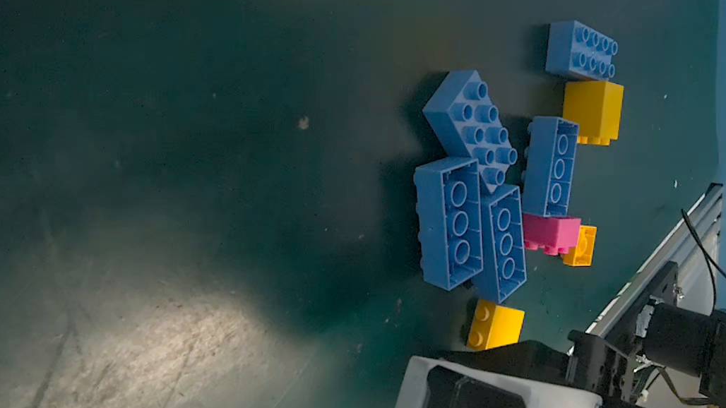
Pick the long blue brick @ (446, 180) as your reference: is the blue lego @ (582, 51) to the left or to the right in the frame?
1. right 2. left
1
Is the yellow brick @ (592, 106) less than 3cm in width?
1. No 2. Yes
1
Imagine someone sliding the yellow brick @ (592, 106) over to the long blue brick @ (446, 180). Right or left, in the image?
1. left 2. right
1
